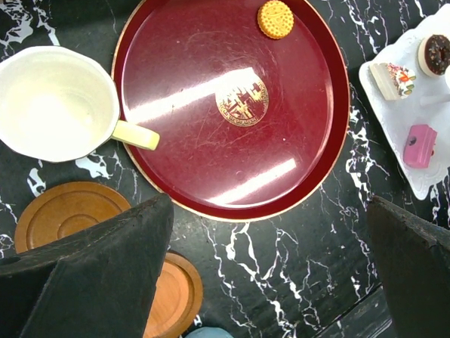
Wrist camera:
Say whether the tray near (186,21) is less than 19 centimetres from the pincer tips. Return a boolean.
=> false
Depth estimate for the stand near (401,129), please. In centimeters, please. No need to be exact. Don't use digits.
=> fifty-three centimetres
